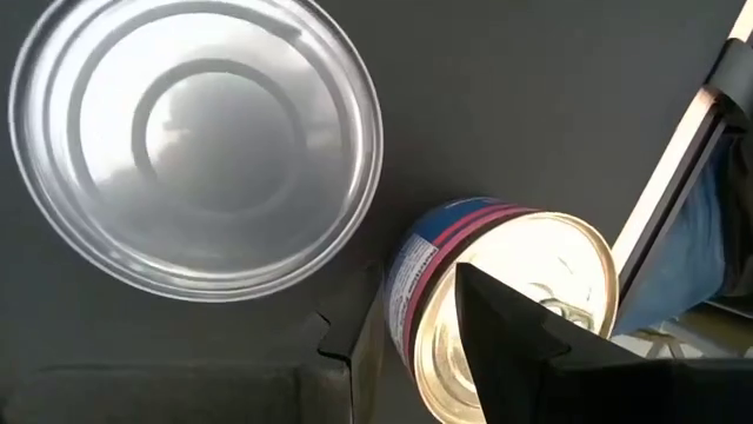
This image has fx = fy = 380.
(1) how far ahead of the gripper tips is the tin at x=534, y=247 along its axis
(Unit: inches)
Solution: 0.9 inches
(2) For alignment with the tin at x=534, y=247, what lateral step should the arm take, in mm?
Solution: 43 millimeters right
